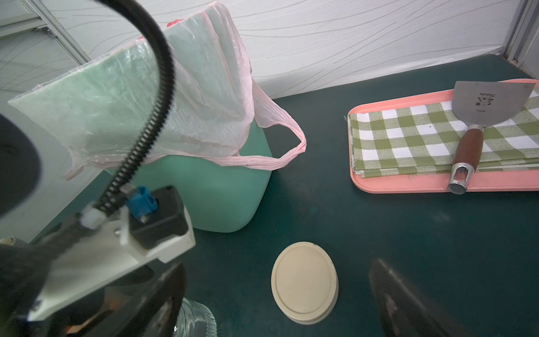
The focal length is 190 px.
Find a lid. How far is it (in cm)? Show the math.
Pixel: (304, 274)
Edge pixels: (271, 283), (337, 283)
Size in the image = 337 - 271 = 66 px
Physical size ~ 7.8 cm
Distance = focal length * physical size / size in the image = 190 * 7.8 / 66 = 22.5 cm
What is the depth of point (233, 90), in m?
0.237
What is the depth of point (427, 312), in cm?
6.4
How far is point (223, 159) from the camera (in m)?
0.232
